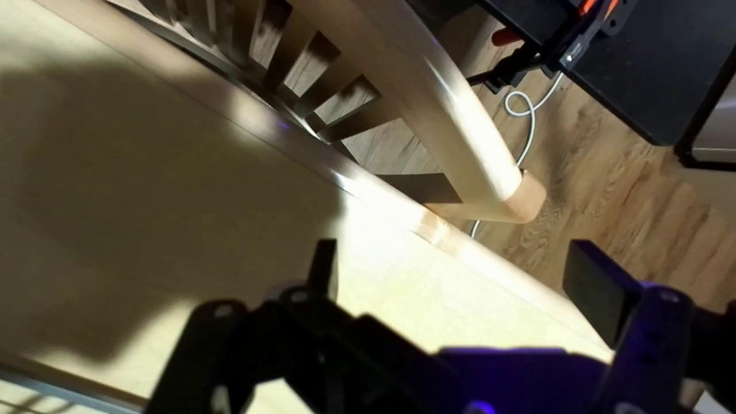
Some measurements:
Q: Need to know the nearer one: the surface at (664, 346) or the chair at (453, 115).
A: The closer one is the surface at (664, 346).
